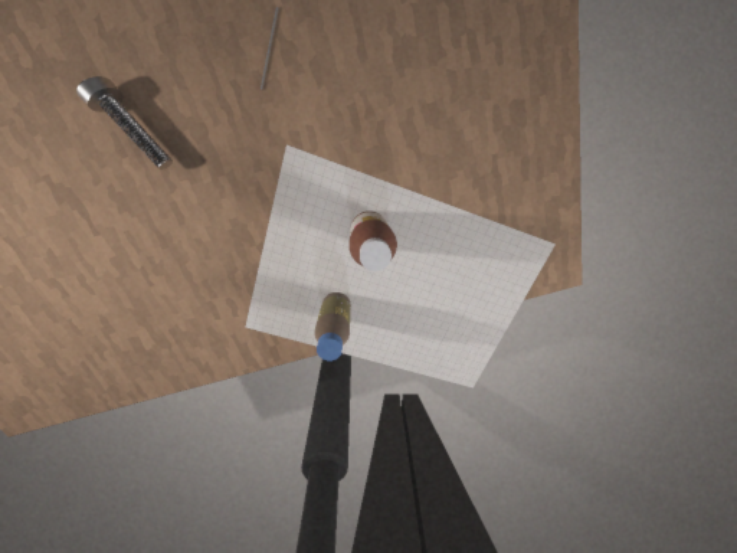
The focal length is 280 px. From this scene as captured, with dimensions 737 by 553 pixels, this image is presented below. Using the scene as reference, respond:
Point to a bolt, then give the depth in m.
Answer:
(108, 101), 0.309 m

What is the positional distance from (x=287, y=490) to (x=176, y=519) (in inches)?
25.19

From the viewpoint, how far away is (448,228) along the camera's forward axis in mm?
400

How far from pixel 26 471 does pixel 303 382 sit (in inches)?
56.89

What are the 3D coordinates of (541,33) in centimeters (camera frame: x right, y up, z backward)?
(20.6, 28.8, -32.6)

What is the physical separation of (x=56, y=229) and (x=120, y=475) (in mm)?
1645

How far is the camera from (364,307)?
0.437 m

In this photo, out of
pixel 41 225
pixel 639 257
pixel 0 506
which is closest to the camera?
pixel 41 225

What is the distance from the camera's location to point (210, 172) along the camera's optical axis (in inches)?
14.28

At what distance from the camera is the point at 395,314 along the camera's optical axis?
1.456 feet

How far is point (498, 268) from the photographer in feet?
1.391

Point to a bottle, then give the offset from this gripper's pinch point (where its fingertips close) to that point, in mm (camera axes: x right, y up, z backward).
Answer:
(373, 248), offset (-7, 73, -157)

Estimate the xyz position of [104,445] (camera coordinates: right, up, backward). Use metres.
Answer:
(-1.241, -0.794, -1.292)

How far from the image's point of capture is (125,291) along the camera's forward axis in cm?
41.3

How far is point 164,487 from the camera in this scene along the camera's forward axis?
4.594 feet

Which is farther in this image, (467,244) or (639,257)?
(639,257)

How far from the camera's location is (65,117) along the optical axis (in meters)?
0.336

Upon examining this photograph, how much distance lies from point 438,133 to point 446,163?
3.9 centimetres

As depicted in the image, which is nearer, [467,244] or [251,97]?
[251,97]
